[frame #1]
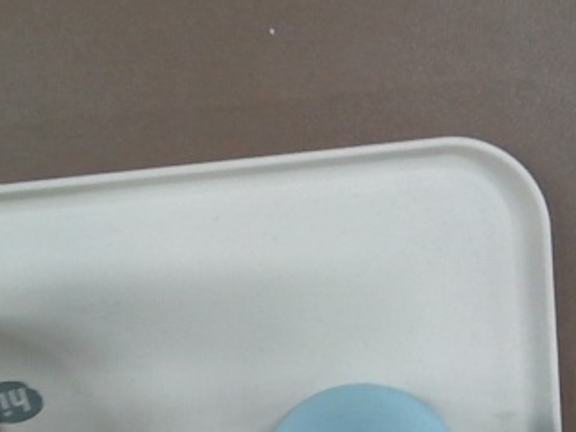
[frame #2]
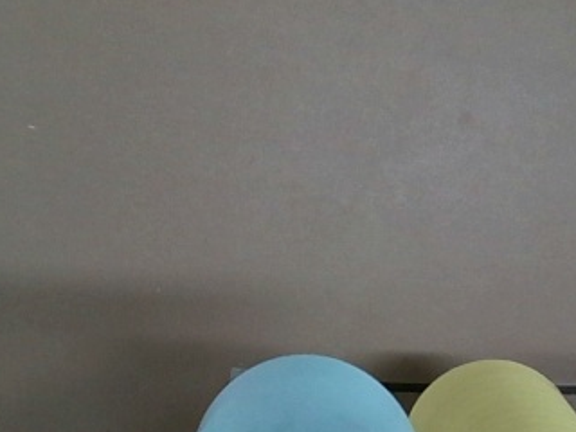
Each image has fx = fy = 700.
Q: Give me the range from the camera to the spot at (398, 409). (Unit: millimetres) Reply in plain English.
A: Approximately 196 mm.
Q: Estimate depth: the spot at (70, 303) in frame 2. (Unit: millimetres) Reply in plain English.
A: That's 362 mm.
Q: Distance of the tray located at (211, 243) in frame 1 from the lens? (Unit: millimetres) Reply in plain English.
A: The camera is 250 mm from the tray located at (211, 243) in frame 1.
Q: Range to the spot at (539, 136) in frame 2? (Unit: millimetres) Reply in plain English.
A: 373 mm or so.
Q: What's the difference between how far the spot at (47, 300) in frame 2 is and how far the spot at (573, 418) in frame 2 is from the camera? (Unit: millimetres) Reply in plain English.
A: Approximately 116 mm.
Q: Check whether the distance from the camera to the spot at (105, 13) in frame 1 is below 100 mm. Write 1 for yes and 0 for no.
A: 0
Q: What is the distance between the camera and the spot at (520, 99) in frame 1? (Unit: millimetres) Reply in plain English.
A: About 243 mm from the camera.
